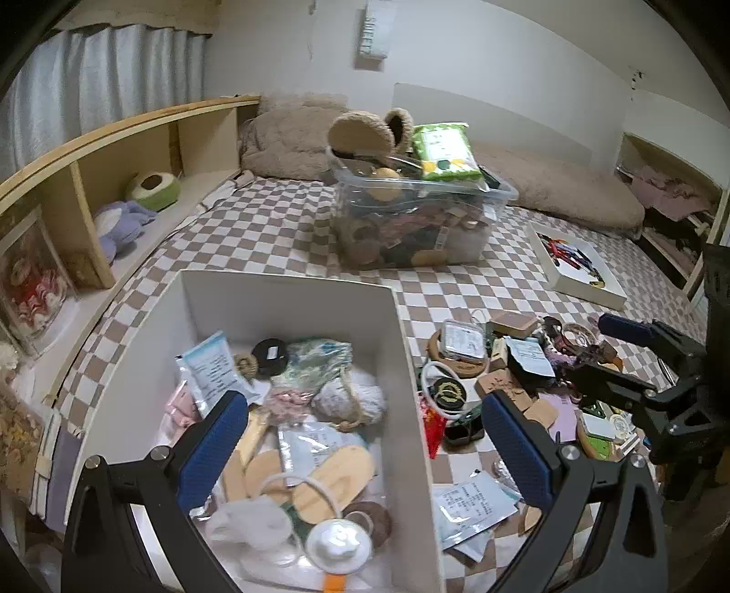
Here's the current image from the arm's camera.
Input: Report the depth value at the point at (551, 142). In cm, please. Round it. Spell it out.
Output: Ninety-nine centimetres
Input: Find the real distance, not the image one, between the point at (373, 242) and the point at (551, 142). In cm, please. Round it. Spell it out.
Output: One hundred twenty-nine centimetres
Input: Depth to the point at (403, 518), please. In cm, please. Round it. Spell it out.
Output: Eighteen centimetres
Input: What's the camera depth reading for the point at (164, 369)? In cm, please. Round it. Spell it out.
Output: Twenty-six centimetres
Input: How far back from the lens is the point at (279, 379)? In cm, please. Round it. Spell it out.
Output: Thirty-two centimetres
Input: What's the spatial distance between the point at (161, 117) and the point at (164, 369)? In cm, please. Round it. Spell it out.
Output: Fifty-four centimetres
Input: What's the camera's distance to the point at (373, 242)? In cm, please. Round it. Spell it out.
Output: Fifty-three centimetres
